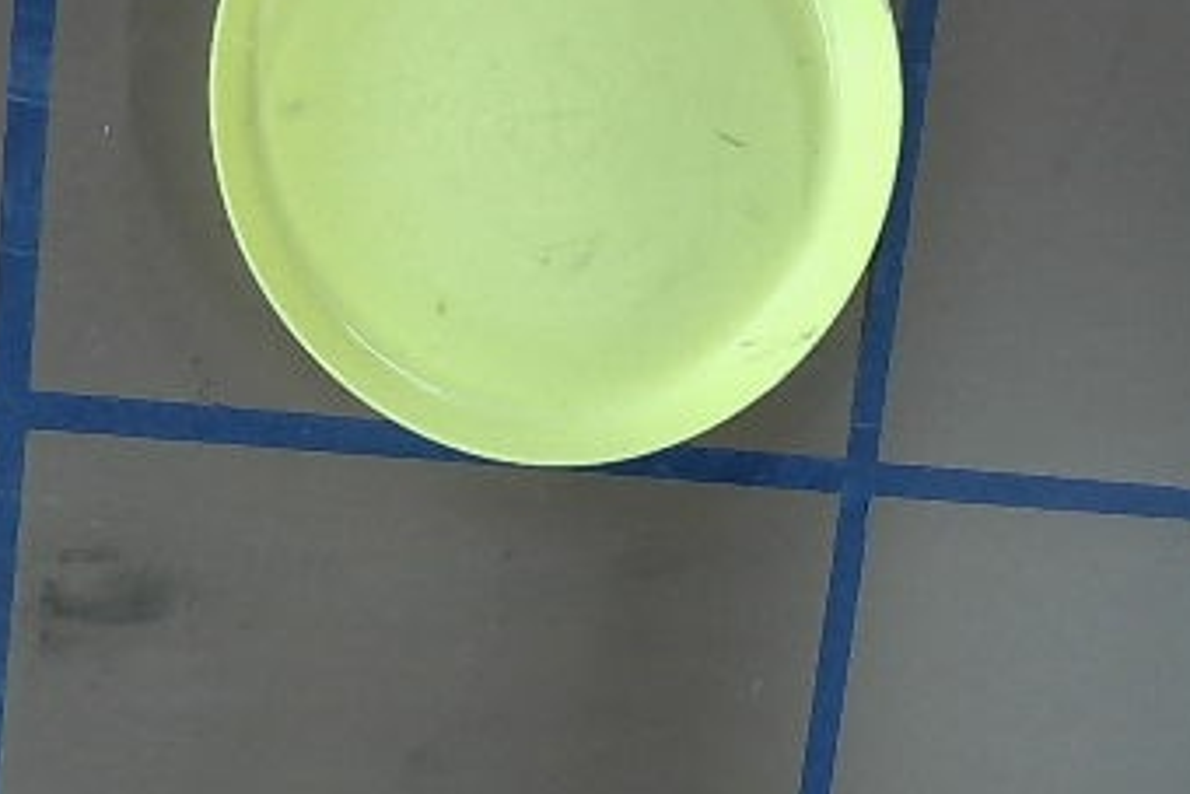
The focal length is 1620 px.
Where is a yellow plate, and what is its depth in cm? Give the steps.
Position in the image: (554, 92)
Edges: (211, 99), (901, 99)
Apparent span = 901 − 211 = 690 px
True span ≈ 18.5 cm
Distance = focal length × true span ÷ apparent span = 1620 × 18.5 ÷ 690 = 43.4 cm
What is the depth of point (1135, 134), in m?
0.477
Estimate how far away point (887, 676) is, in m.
0.484
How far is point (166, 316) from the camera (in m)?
0.417
